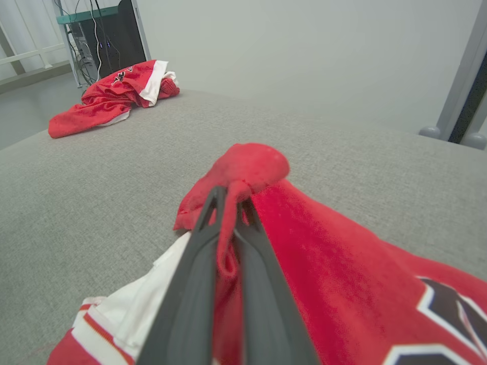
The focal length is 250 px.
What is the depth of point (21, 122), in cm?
208.6
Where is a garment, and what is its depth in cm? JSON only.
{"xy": [141, 84], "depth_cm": 46.6}
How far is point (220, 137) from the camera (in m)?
0.319
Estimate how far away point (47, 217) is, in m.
0.242
